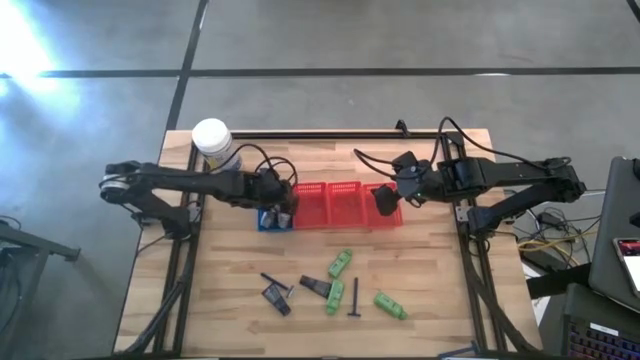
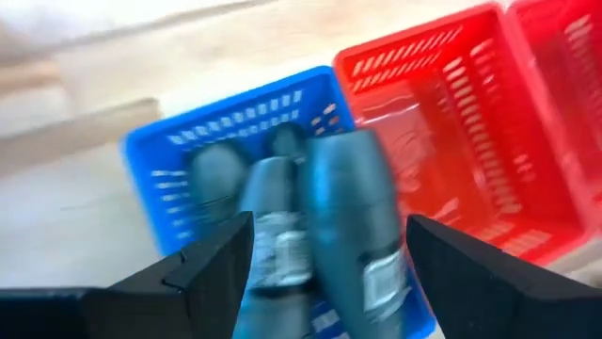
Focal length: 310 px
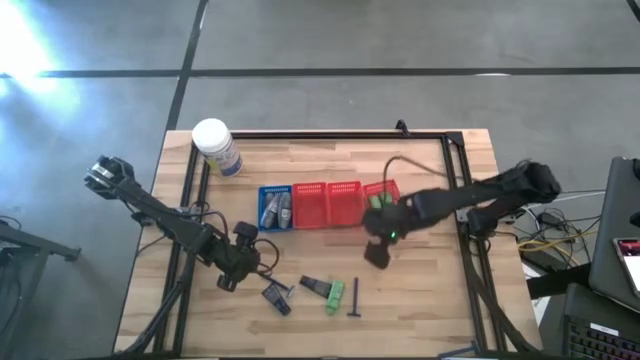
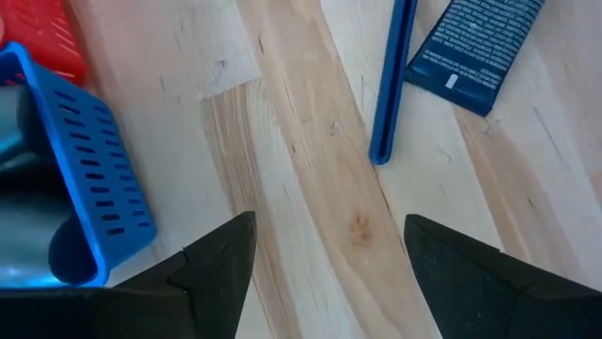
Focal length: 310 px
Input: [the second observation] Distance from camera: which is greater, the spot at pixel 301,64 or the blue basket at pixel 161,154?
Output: the spot at pixel 301,64
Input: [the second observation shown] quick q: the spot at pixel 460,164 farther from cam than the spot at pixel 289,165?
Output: yes
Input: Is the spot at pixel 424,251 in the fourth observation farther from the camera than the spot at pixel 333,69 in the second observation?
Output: no
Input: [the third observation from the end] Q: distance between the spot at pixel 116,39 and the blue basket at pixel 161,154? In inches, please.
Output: ~4.3 in
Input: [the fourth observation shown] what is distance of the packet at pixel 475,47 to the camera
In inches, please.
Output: ~5.8 in
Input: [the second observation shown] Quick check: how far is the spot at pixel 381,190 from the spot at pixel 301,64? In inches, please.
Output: ~5.3 in
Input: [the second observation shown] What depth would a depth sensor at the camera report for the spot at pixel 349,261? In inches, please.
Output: ~5.5 in
